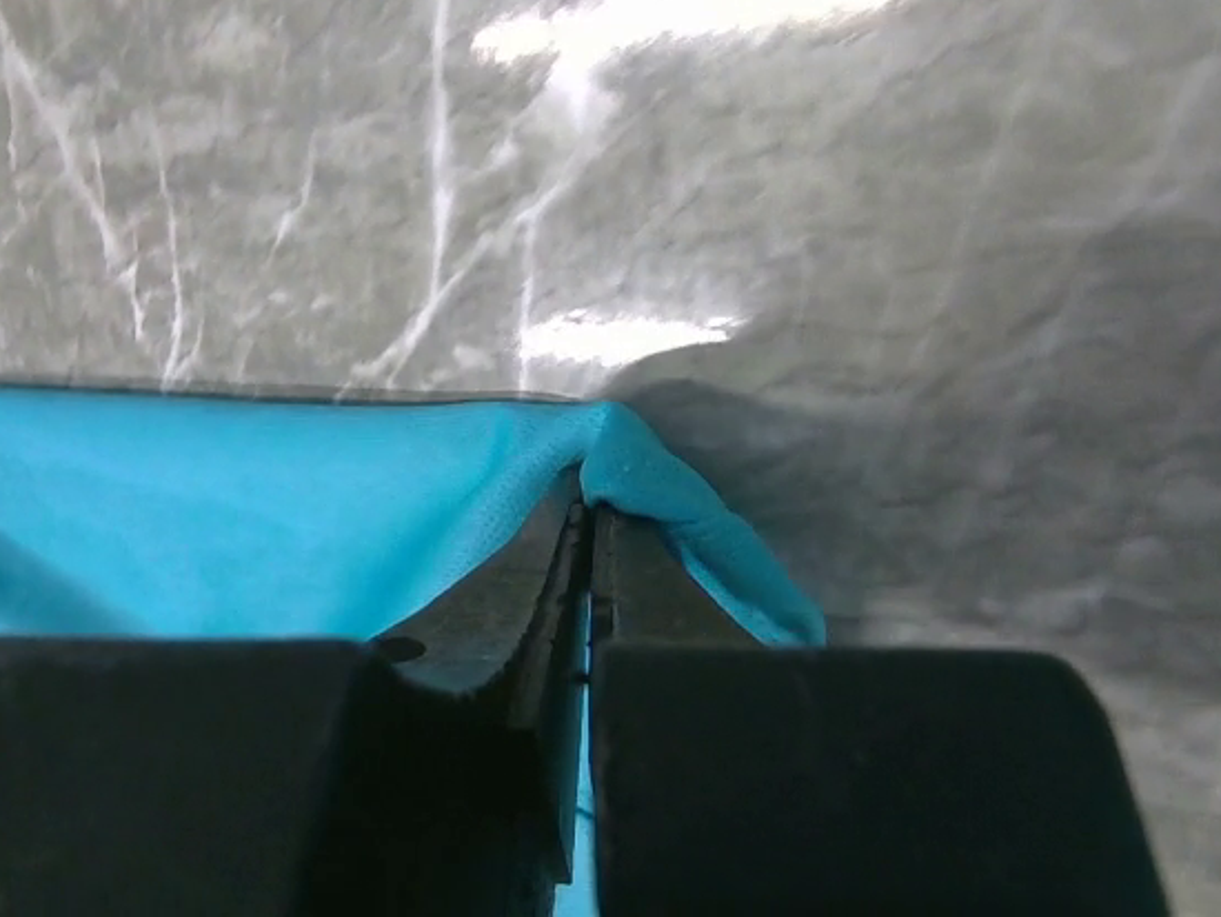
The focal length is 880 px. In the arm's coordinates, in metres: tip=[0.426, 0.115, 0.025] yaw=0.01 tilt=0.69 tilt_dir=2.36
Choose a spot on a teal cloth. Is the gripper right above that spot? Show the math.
Teal cloth: at (61, 511)
Going straight down, the gripper lands at: (624, 465)
Gap right in the picture ≈ -0.194 m
Gap up in the picture ≈ -0.065 m
Picture right, in the arm's axes = (cos(yaw), sin(yaw)) = (cos(0.01), sin(0.01)) = (1.000, 0.010)
Picture up, in the arm's axes = (-sin(yaw), cos(yaw)) = (-0.010, 1.000)
Move = gap right × picture right + gap up × picture up = -0.194 × (1.000, 0.010) + (-0.065) × (-0.010, 1.000) = (-0.193, -0.067) m
Goal = tip + move = (0.426, 0.115) + (-0.193, -0.067) = (0.233, 0.048) m
Distance to move = √((-0.193)² + (-0.067)²) = 0.204 m
Lined up (within 0.02 m)? 0.204 ≥ 0.02, so no
